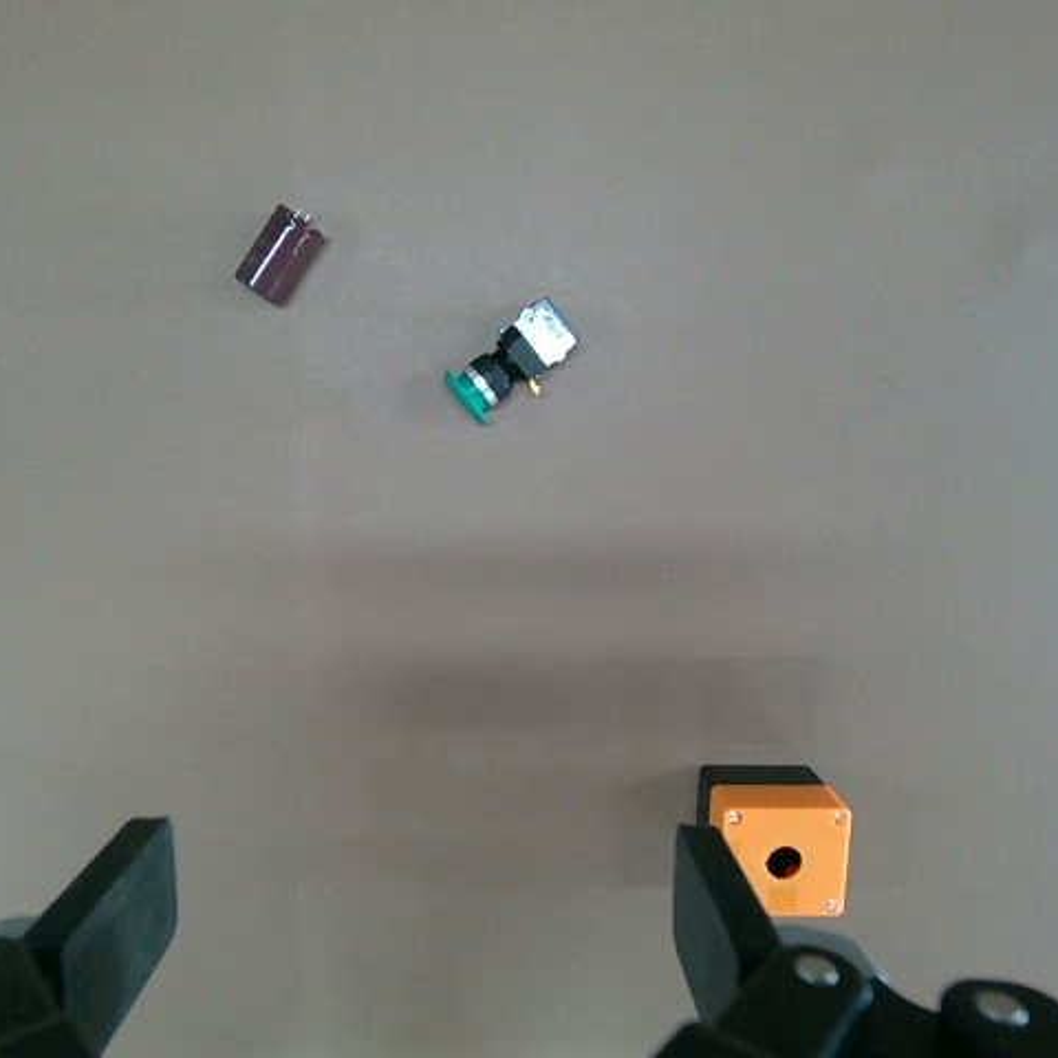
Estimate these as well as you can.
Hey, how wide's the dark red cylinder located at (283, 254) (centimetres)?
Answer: around 3.2 centimetres
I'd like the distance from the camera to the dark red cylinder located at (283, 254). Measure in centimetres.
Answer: around 49.8 centimetres
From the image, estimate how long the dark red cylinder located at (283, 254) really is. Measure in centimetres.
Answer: around 5.4 centimetres
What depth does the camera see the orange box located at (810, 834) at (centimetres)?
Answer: around 51.2 centimetres
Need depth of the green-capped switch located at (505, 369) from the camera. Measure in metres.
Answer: around 0.510 metres
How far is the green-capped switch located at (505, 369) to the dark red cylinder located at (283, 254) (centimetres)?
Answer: around 14.6 centimetres
